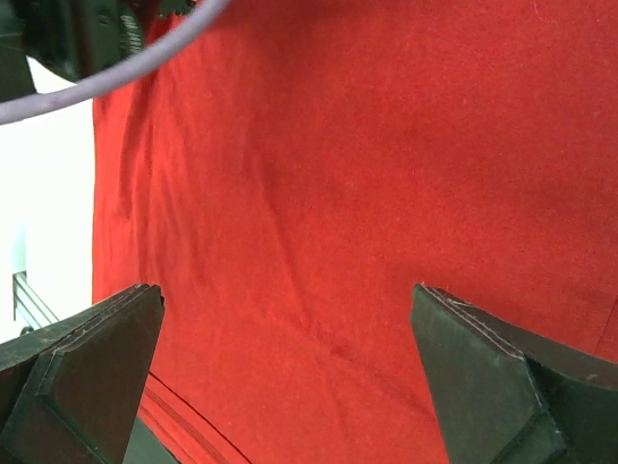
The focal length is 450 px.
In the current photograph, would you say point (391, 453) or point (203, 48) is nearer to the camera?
point (391, 453)

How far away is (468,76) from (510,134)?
0.112 feet

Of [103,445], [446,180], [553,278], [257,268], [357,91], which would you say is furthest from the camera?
[257,268]

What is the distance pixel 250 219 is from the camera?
322mm

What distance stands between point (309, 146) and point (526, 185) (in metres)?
0.128

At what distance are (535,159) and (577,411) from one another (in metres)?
0.152

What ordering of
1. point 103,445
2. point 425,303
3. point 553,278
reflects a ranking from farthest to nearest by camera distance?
point 553,278 → point 425,303 → point 103,445

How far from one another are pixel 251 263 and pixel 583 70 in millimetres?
229

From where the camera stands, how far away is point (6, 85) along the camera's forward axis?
0.171 m

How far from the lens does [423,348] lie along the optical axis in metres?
0.136

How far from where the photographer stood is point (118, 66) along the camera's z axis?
20.0cm

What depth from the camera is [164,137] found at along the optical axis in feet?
1.262

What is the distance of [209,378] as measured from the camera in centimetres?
38.2

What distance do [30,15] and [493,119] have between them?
0.679ft

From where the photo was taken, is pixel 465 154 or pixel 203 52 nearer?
pixel 465 154

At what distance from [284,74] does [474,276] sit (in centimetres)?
16.9

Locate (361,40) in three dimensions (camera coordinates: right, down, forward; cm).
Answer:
(2.9, -10.6, 24.4)

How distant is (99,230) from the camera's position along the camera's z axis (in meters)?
0.495

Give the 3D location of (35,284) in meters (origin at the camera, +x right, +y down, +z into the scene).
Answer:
(-0.432, 0.083, 0.682)

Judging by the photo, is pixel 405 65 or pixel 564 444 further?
pixel 405 65

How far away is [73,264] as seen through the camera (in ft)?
1.861

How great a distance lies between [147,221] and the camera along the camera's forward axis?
1.378 feet

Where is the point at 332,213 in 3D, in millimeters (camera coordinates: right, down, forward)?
(14, -11, 272)
